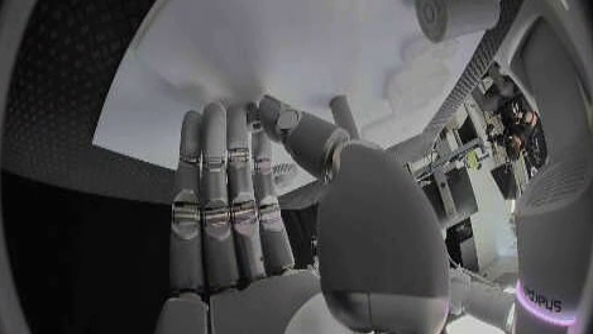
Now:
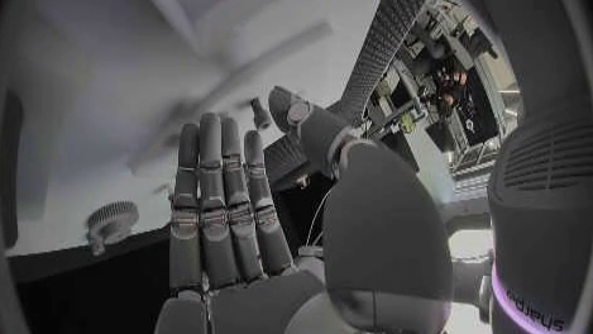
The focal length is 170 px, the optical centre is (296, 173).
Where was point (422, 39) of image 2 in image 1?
[492, 74]
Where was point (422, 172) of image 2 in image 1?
[481, 215]
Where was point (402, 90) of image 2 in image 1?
[469, 126]
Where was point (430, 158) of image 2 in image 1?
[491, 201]
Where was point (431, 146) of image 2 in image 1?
[494, 189]
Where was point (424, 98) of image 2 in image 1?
[491, 137]
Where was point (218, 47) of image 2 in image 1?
[392, 84]
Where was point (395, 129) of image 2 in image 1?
[459, 165]
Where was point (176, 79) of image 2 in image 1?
[370, 92]
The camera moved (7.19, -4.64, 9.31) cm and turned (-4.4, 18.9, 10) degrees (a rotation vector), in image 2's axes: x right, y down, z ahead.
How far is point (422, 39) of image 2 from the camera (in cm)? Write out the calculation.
In image 1: (492, 74)
Lens distortion: too large to triangulate
Estimated depth ≈ 138.9 cm
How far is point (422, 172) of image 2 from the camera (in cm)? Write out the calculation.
In image 1: (481, 215)
Lens distortion: too large to triangulate
Estimated depth ≈ 256.9 cm
